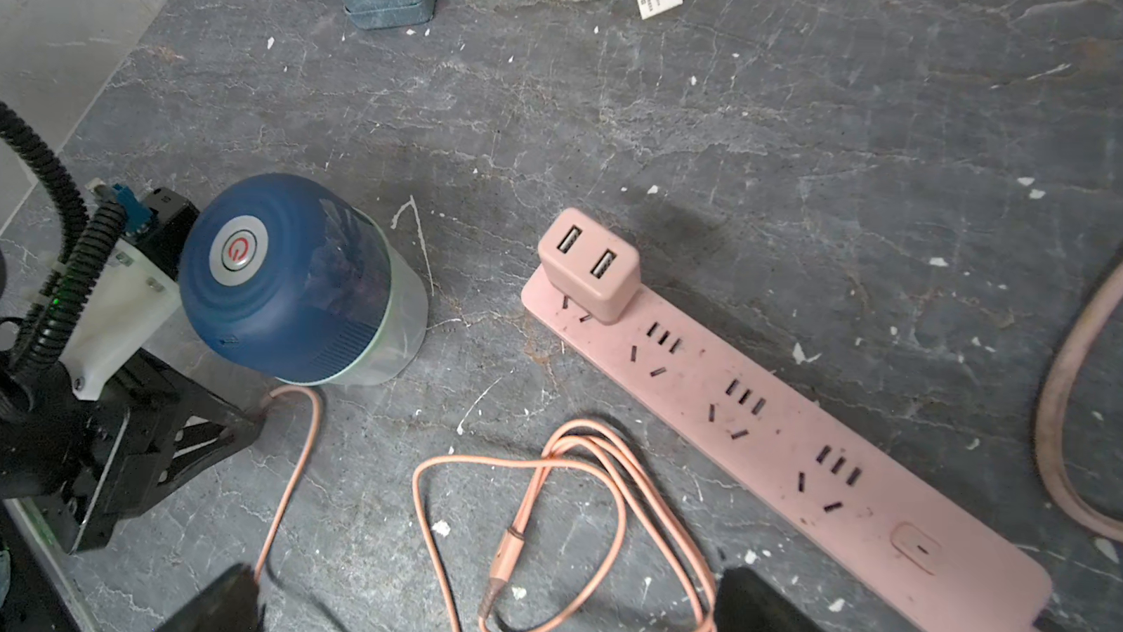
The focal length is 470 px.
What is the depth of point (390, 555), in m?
0.27
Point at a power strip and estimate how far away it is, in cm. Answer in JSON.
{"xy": [940, 566], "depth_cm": 18.3}
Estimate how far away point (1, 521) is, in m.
0.34
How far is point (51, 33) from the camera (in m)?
0.45
